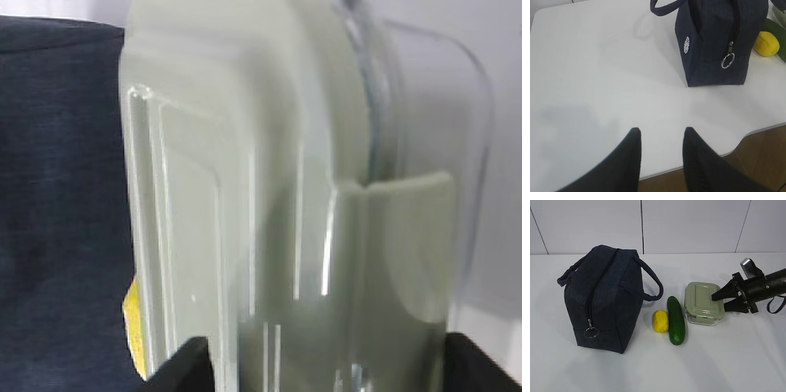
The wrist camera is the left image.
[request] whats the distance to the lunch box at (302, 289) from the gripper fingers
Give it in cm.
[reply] 2.9 cm.
